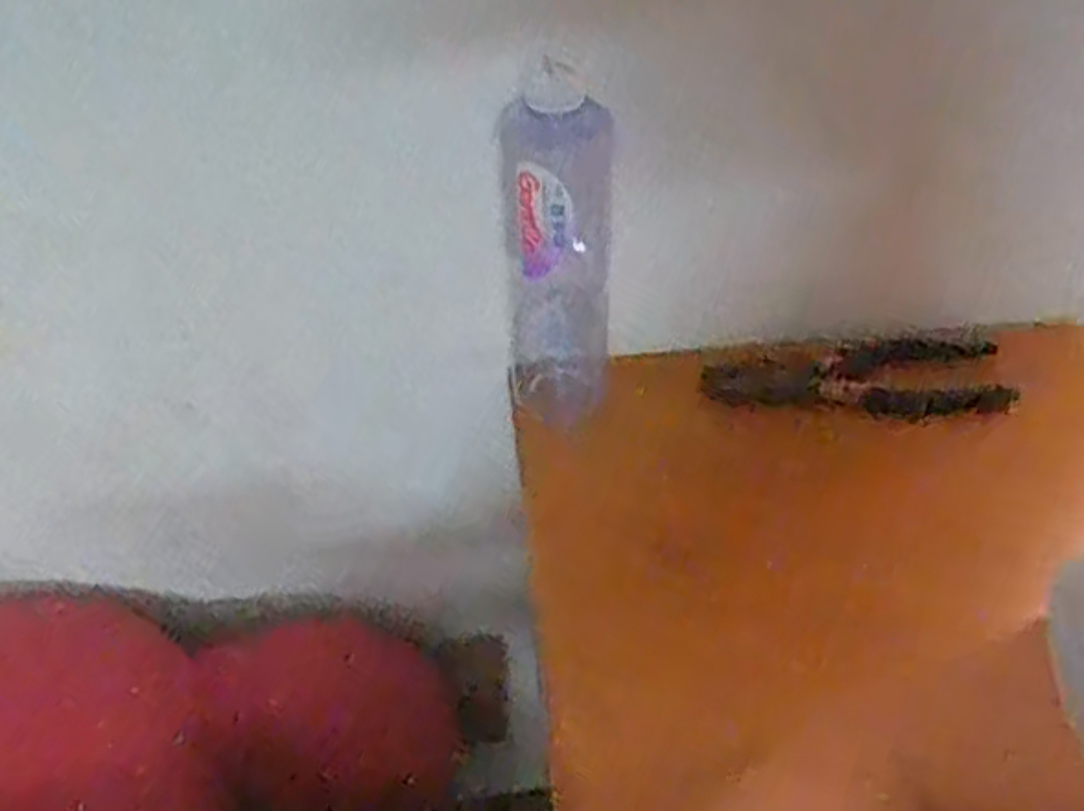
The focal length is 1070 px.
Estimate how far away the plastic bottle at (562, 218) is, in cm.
63.9
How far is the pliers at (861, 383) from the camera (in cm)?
69.7
